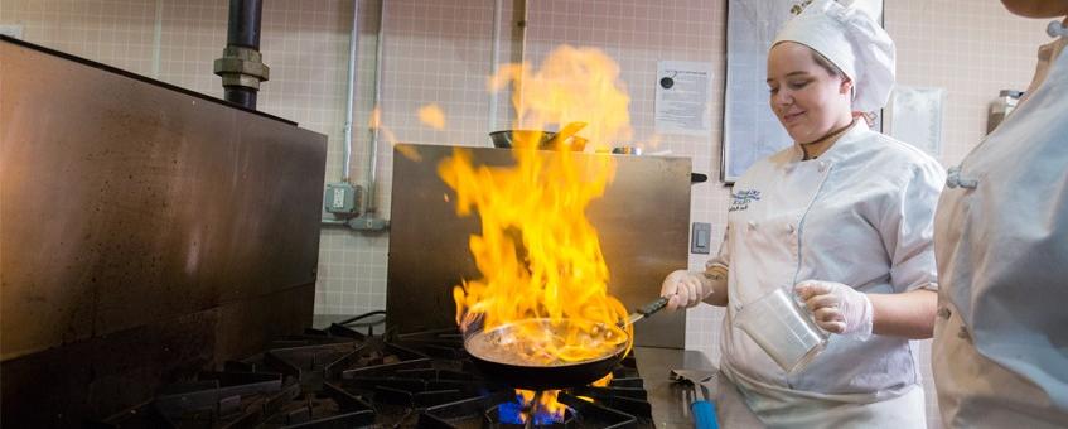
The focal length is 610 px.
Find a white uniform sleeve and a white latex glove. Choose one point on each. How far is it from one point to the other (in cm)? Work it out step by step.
White uniform sleeve: at (913, 230), depth: about 129.0 cm
White latex glove: at (837, 307), depth: about 114.2 cm
Gap across the image: about 27.2 cm
Depth gap = 129.0 - 114.2 = 14.8 cm
Distance = sqrt(gap across the image^2 + depth gap^2) = sqrt(27.2^2 + 14.8^2) = 31.0 cm
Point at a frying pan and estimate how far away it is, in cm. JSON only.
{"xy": [550, 372], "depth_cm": 114.7}
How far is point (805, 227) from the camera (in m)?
1.400
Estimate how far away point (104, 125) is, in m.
1.144
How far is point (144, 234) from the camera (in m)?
1.256
